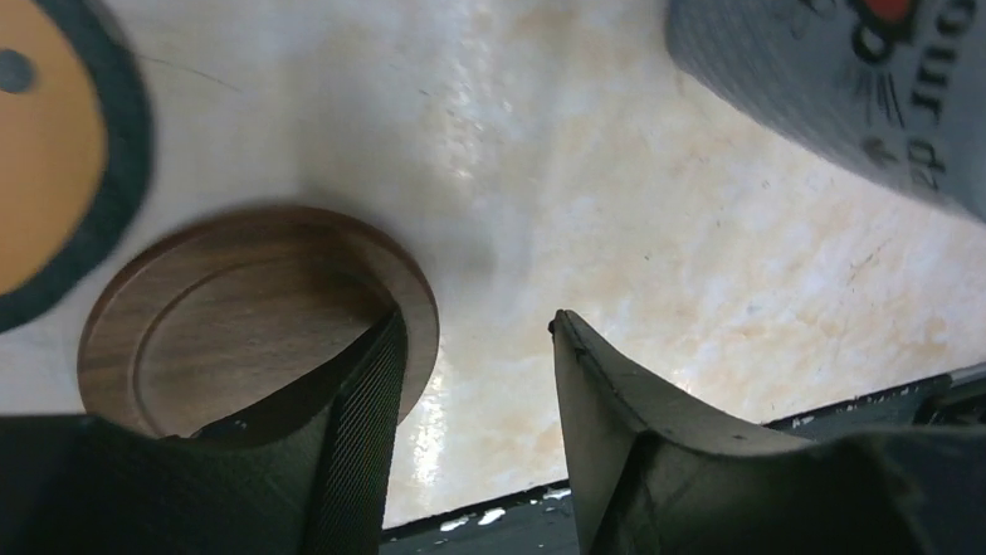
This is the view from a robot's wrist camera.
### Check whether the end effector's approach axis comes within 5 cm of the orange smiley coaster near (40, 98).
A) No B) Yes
A) No

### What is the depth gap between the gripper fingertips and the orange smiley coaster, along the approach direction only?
0.6 cm

